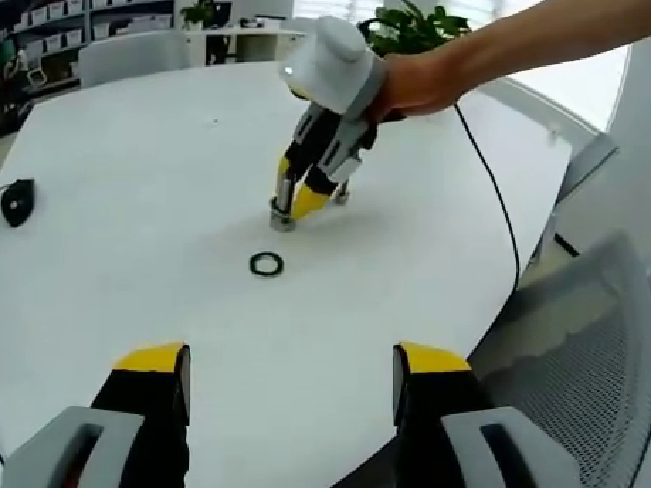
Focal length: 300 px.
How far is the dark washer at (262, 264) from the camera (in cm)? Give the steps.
True span ≈ 3.7 cm
Edge pixels: (248, 264), (284, 264)
Apparent span = 284 − 248 = 36 px
Depth = focal length × true span ÷ apparent span = 300 × 3.7 ÷ 36 = 30.8 cm
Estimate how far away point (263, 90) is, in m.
0.817
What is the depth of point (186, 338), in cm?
23.2
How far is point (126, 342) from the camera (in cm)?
21.8
